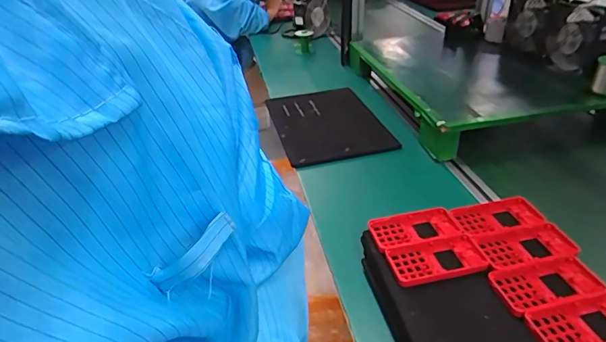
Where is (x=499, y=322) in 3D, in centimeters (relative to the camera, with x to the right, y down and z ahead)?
(22.5, 17.4, 47.9)

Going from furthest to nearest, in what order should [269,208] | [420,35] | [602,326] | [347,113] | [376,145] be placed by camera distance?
[420,35] → [347,113] → [376,145] → [602,326] → [269,208]

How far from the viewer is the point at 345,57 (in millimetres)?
1319

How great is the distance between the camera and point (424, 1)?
1799 millimetres

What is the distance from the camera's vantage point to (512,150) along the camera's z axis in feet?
3.28

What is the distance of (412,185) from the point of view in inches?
33.08

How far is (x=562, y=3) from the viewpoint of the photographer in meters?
0.95

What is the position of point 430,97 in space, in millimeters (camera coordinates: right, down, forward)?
(270, -155, 881)

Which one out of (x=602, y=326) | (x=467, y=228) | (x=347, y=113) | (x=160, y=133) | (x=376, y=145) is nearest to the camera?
(x=160, y=133)

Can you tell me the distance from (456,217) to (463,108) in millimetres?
337

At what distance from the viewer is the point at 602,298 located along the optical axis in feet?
1.60

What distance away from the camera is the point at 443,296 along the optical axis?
514 millimetres

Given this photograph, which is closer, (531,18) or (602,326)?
(602,326)

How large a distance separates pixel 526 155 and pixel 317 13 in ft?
3.08

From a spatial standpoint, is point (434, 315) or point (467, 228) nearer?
point (434, 315)

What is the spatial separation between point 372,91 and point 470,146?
303mm

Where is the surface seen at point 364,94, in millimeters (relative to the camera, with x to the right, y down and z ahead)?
(172, -214, 1164)

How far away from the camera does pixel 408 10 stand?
1825mm

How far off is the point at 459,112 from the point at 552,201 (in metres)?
0.24

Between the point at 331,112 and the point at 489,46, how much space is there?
1.842 feet

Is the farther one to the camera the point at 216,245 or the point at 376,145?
the point at 376,145

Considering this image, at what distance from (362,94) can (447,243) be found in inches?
26.25

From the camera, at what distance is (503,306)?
1.620ft
